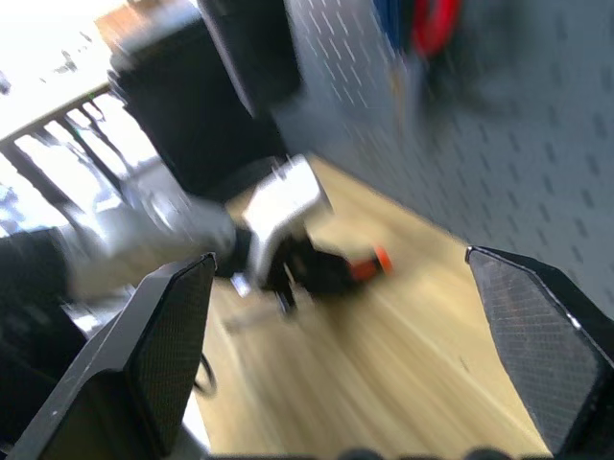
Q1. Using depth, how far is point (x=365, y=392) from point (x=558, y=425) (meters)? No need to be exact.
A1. Close to 0.26m.

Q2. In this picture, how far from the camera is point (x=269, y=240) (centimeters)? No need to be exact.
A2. Depth: 30cm.

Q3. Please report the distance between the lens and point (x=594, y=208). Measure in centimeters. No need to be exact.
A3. Looks like 23cm.

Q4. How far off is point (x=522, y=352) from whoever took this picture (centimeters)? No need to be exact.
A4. Looks like 8cm.

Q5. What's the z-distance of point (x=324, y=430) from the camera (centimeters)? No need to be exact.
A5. Roughly 30cm.

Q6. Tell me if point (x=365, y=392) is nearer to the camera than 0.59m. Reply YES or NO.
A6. YES

